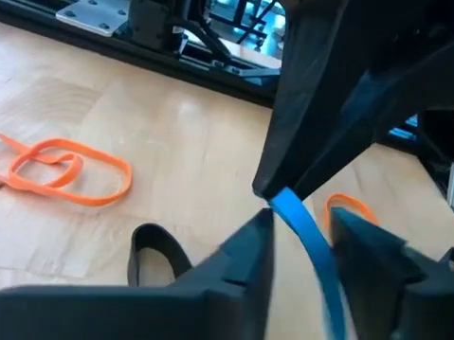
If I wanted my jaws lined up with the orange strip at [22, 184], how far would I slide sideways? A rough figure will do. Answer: I'd say 15 centimetres to the left.
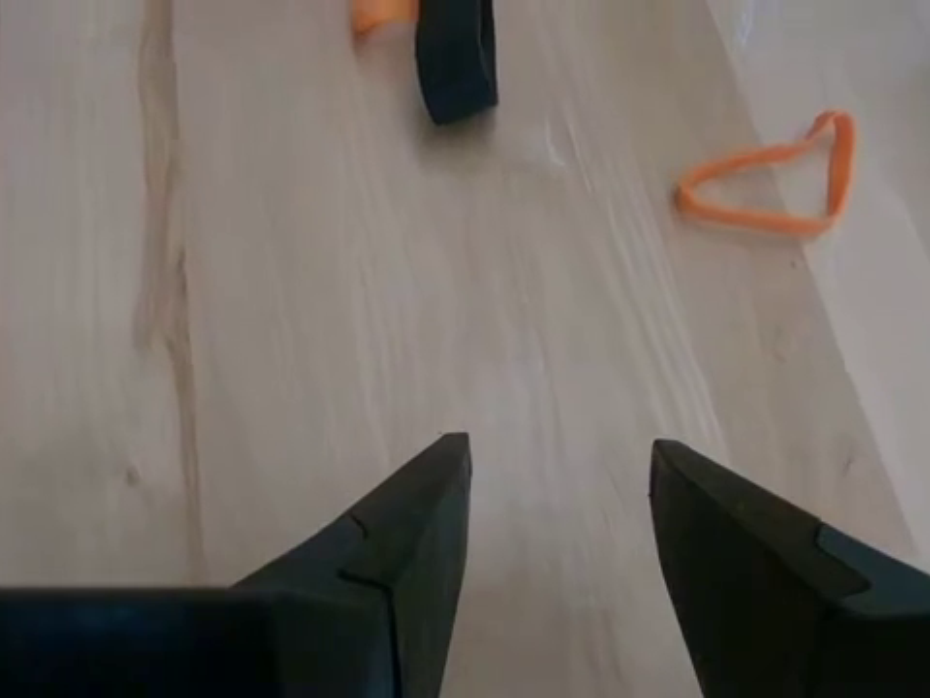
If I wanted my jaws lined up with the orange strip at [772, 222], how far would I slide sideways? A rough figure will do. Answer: I'd say 8 centimetres to the right.
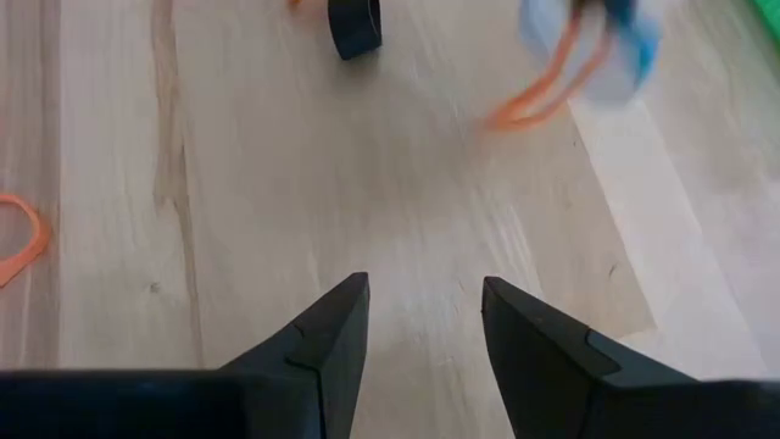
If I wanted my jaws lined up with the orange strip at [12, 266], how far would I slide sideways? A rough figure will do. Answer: I'd say 15 centimetres to the left.
